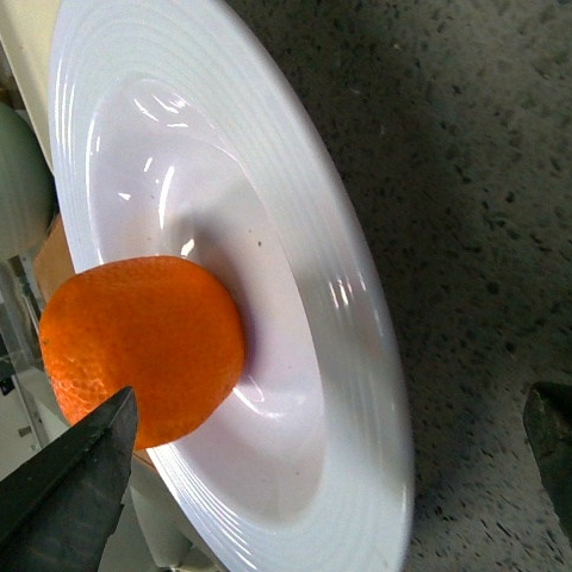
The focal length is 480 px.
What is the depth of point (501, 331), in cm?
10.1
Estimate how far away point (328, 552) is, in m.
0.131
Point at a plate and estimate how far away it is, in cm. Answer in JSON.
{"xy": [186, 148], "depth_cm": 16.0}
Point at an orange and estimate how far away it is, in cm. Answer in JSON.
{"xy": [149, 324], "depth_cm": 15.4}
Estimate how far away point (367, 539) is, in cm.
11.2
